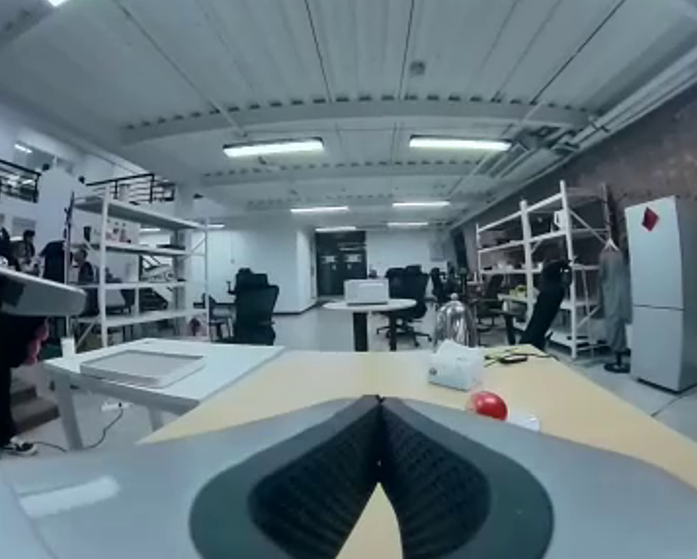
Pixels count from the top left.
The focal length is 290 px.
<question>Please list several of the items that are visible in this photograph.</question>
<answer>Tables, office chairs, shelving units, ceiling lights, refrigerator.</answer>
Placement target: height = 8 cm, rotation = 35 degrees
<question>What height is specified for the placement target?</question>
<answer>The specified height for the placement target is 8 cm.</answer>
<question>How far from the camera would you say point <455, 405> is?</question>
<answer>63 cm</answer>
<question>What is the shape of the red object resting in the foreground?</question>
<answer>The red object is round.</answer>
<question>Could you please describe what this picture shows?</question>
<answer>The picture shows an indoor workspace viewed from behind a dark gripper, with furniture and storage around the room and a few objects placed in front of the gripper.</answer>
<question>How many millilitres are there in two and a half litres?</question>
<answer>There are 2,500 millilitres in two and a half litres.</answer>
